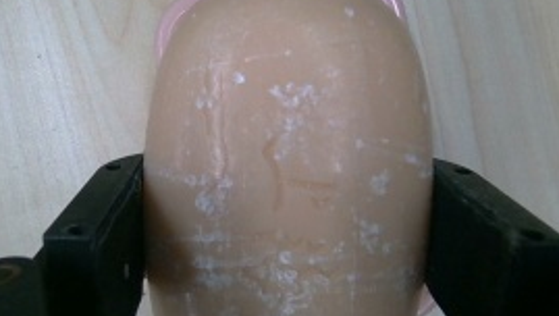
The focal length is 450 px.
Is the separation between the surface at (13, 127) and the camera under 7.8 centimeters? No
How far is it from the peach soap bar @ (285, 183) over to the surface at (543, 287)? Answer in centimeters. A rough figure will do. 4
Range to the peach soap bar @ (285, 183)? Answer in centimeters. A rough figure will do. 7
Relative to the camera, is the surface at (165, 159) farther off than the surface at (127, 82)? No
